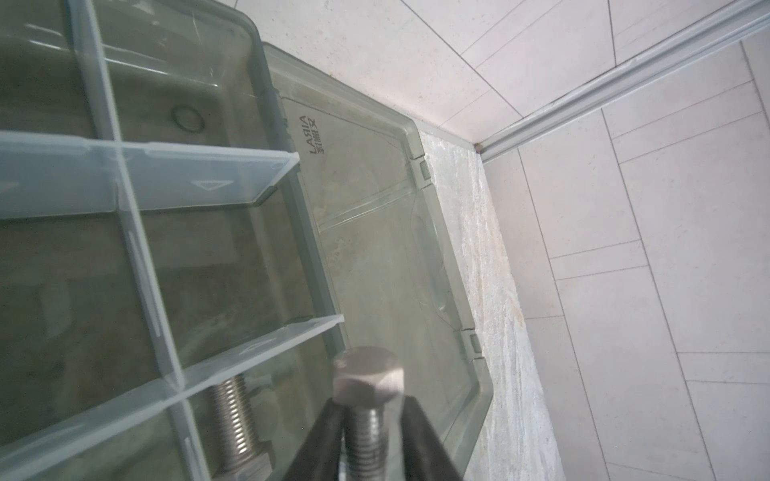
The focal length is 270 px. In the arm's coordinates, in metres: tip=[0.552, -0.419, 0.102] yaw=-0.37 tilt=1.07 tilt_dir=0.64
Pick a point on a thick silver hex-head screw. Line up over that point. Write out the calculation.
Thick silver hex-head screw: pixel (357, 389)
Spot straight below the gripper: (276, 397)
Gap right in the image ≈ -0.018 m, ignoring height (the point only appears right of the landing spot because of the viewpoint)
Gap up in the image ≈ 0.007 m
Image right, in the arm's axes = (cos(yaw), sin(yaw)) = (cos(-0.37), sin(-0.37)) = (0.932, -0.362)
Image up, in the arm's axes = (-sin(yaw), cos(yaw)) = (0.362, 0.932)
Move = gap right * image right + gap up * image up = -0.018 * (0.932, -0.362) + 0.007 * (0.362, 0.932) = (-0.014, 0.013) m
New position = tip + move = (0.552, -0.419) + (-0.014, 0.013) = (0.538, -0.406) m
Length of the move = sqrt((-0.014)^2 + 0.013^2) = 0.019 m
Lined up already (within 0.02 m)? 0.019 < 0.02, so yes
